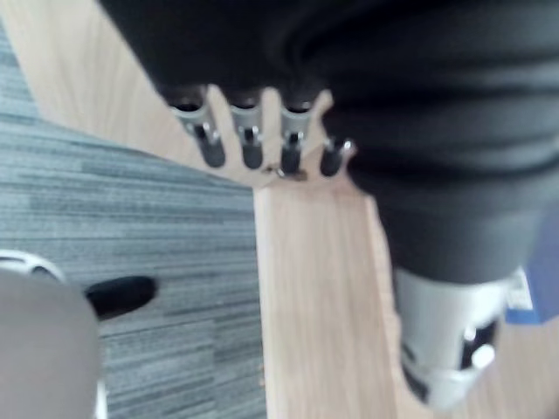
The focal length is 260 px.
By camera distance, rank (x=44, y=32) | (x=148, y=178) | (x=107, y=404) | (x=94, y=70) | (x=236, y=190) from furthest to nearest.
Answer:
(x=236, y=190) → (x=148, y=178) → (x=107, y=404) → (x=94, y=70) → (x=44, y=32)

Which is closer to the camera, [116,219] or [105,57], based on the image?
[105,57]

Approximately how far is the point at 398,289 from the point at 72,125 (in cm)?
57.9

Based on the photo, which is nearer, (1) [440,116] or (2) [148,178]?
(1) [440,116]

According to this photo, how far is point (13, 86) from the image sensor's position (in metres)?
0.481

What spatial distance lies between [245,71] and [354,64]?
29 mm

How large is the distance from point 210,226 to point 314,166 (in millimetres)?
277

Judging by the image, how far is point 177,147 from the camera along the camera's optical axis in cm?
49.0

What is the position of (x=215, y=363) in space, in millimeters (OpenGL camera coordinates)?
(-152, -315, -559)

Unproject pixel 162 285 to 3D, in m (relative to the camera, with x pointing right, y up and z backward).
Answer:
(-0.255, -0.143, -0.539)

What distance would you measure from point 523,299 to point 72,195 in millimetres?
726

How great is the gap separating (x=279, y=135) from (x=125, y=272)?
0.395 metres

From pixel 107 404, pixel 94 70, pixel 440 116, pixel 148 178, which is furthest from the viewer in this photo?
pixel 148 178

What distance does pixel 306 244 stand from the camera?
0.658 metres

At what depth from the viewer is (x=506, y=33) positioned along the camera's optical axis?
0.030 m

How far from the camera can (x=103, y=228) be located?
1.666ft

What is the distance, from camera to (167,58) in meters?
0.062

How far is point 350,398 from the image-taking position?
2.042 feet

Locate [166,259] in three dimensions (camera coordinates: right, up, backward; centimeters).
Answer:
(-25.2, -9.4, -55.2)

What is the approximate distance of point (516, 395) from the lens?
1.049 ft

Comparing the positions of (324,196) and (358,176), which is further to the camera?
(324,196)

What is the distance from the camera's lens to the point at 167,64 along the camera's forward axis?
6.3 cm

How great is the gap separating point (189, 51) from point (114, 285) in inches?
21.57
